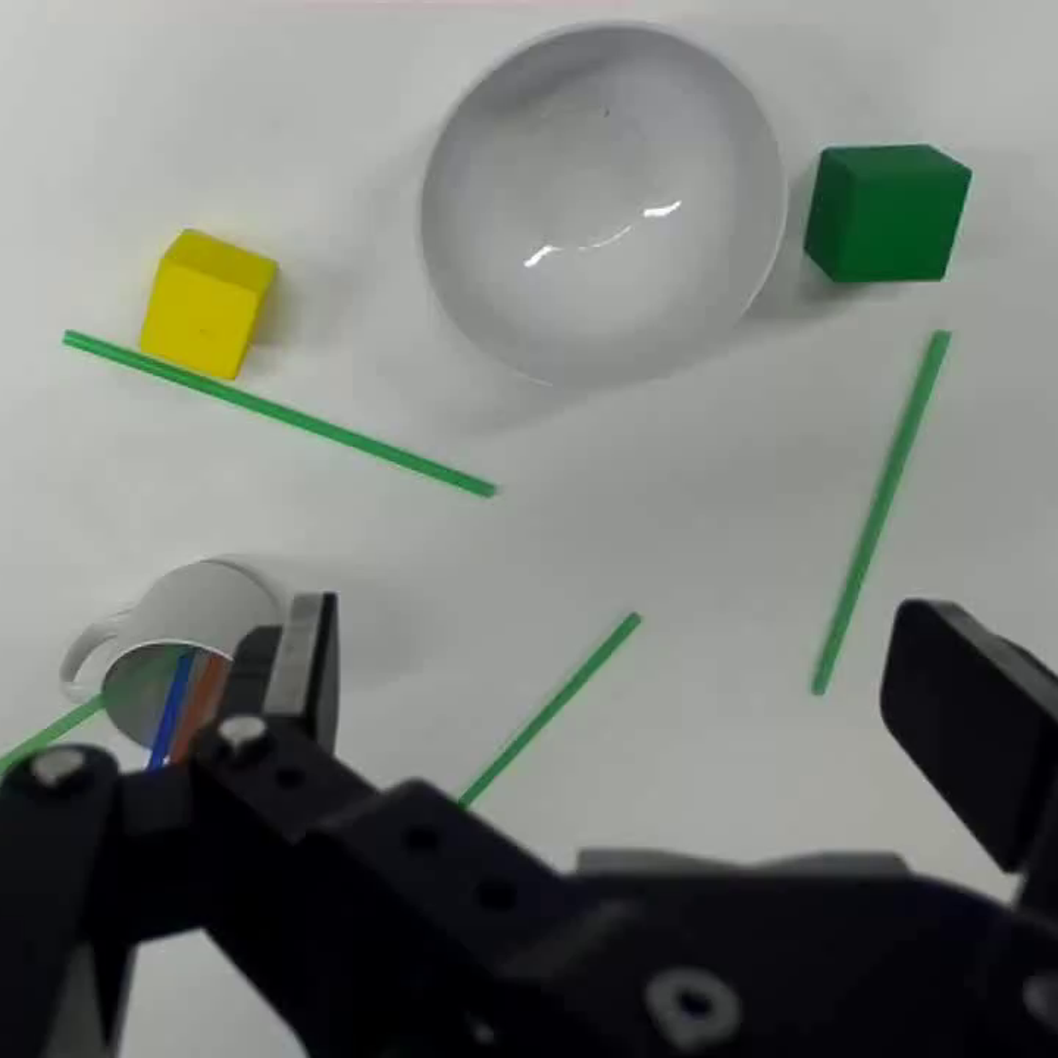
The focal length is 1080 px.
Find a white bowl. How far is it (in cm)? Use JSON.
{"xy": [609, 204], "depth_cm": 49.8}
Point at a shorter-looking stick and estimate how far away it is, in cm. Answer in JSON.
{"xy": [547, 710], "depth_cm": 68.0}
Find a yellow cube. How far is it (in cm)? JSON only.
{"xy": [202, 315], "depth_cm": 49.3}
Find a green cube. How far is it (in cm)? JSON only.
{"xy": [886, 215], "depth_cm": 46.1}
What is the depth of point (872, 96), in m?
0.480
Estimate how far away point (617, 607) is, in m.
0.637
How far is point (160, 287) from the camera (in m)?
0.485
